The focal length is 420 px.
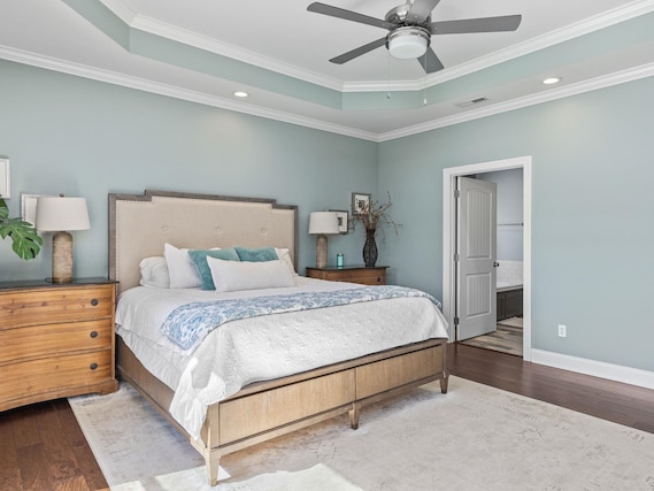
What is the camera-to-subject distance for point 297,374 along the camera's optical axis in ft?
8.08

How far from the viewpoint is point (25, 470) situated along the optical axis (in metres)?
2.22

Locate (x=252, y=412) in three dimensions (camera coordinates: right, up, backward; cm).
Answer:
(-40, -89, -226)

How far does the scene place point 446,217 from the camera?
5002 mm

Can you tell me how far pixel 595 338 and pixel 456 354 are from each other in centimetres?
132

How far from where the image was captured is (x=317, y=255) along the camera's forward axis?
5080mm

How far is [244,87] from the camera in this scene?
4000 mm

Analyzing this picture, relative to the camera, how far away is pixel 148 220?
12.8 ft

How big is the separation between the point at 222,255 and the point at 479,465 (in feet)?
8.30

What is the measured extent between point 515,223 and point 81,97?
6.43 meters

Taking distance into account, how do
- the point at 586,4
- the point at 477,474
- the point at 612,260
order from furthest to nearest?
the point at 612,260 > the point at 586,4 > the point at 477,474

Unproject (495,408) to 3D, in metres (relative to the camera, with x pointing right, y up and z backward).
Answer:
(1.23, -1.19, -3.04)

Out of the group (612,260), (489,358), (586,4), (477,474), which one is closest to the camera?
(477,474)

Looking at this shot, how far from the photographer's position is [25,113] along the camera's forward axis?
3.38 meters

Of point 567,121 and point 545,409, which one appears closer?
point 545,409

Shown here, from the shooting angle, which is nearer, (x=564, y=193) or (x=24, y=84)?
(x=24, y=84)

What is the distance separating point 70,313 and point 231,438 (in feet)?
5.64

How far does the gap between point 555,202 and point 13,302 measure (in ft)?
15.0

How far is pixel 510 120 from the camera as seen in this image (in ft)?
14.5

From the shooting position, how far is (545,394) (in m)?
3.32

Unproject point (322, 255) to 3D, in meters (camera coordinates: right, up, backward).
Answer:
(-0.05, -0.12, -5.07)

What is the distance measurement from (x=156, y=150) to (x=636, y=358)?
4.66 m

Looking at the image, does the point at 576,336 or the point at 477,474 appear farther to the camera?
the point at 576,336
